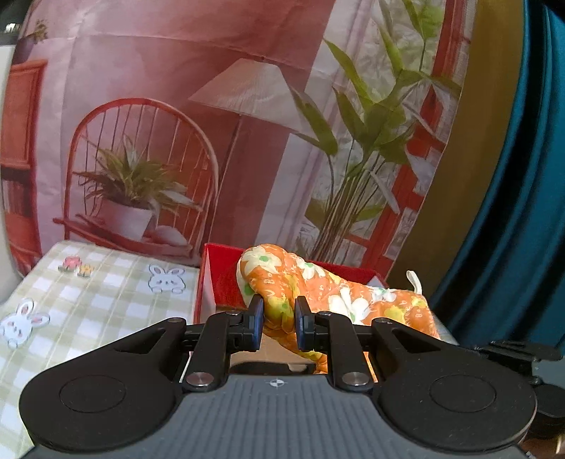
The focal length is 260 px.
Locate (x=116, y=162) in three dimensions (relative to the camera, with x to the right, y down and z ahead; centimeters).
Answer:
(-37.0, -17.1, 52.6)

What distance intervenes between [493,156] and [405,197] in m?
0.42

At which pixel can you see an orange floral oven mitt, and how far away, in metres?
(318, 290), 0.161 metres

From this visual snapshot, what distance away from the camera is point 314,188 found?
619 millimetres

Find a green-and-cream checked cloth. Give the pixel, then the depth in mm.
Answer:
(88, 311), 340 mm

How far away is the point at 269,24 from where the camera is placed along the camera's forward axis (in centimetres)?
45.7

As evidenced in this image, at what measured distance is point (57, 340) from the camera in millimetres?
265

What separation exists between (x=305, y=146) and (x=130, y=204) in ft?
1.44

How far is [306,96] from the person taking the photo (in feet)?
1.73

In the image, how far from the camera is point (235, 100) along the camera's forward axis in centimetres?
53.2

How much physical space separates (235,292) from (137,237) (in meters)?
0.34

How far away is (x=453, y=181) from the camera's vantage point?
64.9cm

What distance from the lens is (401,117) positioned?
53.1cm

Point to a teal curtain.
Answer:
(512,212)

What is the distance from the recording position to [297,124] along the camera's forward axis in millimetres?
555

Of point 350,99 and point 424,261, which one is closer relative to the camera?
point 350,99

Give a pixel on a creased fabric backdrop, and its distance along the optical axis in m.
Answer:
(212,106), 0.524 m

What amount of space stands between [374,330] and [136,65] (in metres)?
0.65

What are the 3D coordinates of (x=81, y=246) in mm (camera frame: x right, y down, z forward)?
(-422, 26, 470)

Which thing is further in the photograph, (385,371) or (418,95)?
(418,95)

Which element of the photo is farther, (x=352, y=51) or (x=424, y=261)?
(x=424, y=261)
